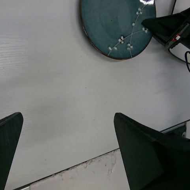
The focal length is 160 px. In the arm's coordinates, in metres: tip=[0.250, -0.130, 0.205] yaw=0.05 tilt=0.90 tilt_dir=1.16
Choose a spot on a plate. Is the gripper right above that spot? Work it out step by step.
Plate: pixel (115, 27)
Going straight down, the gripper lands at: (26, 96)
Gap right in the picture ~ 0.208 m
Gap up in the picture ~ 0.163 m
Picture right, in the arm's axes = (cos(yaw), sin(yaw)) = (cos(0.05), sin(0.05)) = (0.999, 0.050)
Picture up, in the arm's axes = (-sin(yaw), cos(yaw)) = (-0.050, 0.999)
Move = gap right * picture right + gap up * picture up = 0.208 * (0.999, 0.050) + 0.163 * (-0.050, 0.999) = (0.200, 0.173) m
Target = tip + move = (0.250, -0.130) + (0.200, 0.173) = (0.450, 0.043) m
Distance to move = sqrt(0.200**2 + 0.173**2) = 0.264 m
Lined up (within 0.02 m)? 0.264 >= 0.02, so no
